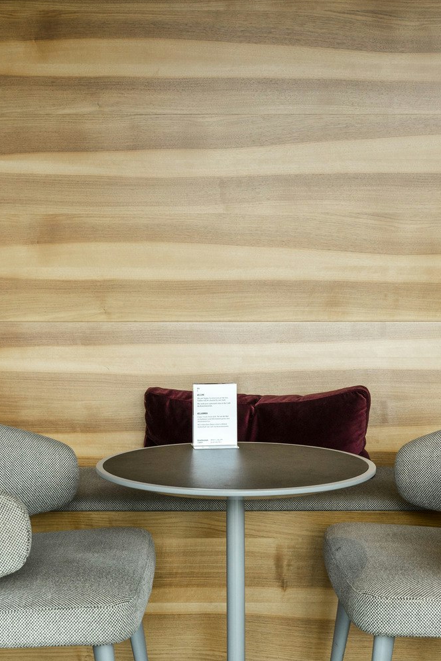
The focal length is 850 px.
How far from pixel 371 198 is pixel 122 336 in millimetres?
1143

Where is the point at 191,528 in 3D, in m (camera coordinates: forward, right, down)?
(2.91, -0.10, 0.67)

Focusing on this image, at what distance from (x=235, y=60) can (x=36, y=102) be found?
82 centimetres

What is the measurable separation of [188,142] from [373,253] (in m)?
0.87

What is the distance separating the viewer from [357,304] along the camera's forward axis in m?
3.42

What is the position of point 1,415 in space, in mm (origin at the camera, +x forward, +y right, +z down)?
(3427, -867, 336)

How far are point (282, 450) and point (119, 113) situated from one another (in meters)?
1.62

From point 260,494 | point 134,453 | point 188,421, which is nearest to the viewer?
point 260,494

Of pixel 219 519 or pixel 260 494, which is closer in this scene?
pixel 260 494

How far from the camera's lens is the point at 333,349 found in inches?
133

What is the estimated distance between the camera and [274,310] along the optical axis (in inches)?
135

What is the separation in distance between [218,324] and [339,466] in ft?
3.89

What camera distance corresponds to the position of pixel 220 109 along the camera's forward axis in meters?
3.42

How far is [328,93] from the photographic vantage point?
11.1 feet

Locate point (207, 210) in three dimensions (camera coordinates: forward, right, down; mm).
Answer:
(3437, -53, -486)

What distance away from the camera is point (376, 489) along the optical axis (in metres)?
2.94

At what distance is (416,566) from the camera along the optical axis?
86.9 inches

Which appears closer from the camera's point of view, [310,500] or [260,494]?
[260,494]

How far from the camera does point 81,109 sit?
344cm

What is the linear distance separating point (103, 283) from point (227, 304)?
512 mm

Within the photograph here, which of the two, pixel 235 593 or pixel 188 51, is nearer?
pixel 235 593

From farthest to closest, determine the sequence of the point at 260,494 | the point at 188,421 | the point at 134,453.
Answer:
1. the point at 188,421
2. the point at 134,453
3. the point at 260,494

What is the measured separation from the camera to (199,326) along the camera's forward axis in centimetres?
339
